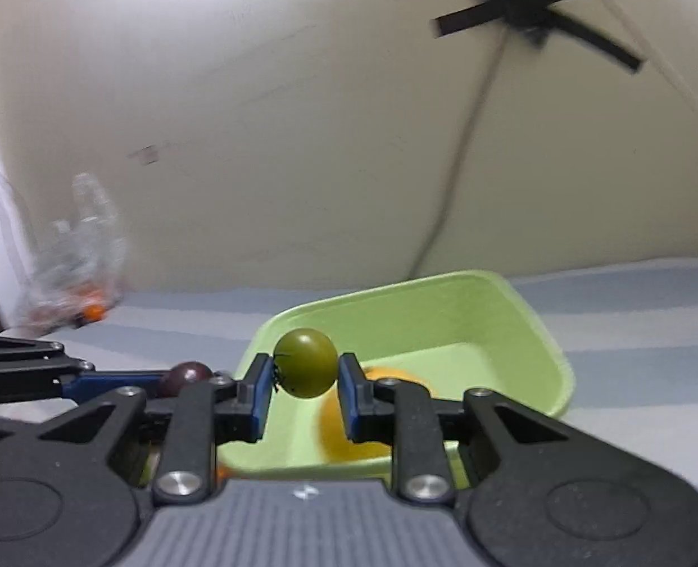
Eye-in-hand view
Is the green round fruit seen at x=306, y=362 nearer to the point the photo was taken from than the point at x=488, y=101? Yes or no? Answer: yes
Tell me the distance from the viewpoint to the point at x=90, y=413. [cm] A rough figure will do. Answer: approx. 7 cm
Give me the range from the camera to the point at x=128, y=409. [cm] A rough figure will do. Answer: approx. 8 cm
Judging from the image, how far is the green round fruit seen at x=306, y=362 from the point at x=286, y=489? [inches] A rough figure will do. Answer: approx. 3 in
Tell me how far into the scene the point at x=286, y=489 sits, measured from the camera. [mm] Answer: approx. 58 mm
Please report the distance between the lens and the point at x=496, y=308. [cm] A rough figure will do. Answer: approx. 28 cm
